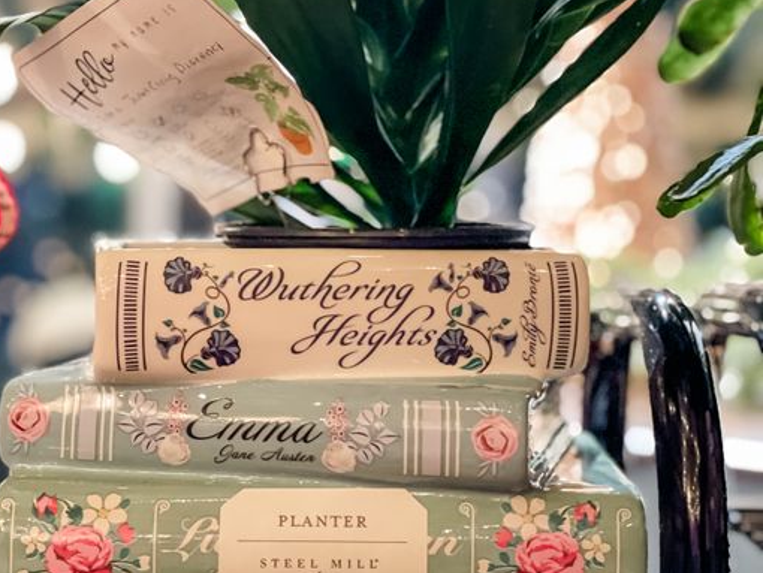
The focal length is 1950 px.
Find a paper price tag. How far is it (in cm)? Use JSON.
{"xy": [180, 89], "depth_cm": 63.1}
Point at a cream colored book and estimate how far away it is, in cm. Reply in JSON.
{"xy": [335, 314], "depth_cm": 61.0}
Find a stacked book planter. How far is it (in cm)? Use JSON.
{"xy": [316, 443], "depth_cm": 60.1}
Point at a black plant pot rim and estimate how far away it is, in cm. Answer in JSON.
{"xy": [383, 235], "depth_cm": 62.6}
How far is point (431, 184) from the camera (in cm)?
66.0
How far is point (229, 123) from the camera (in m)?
0.640
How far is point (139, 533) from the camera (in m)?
0.597
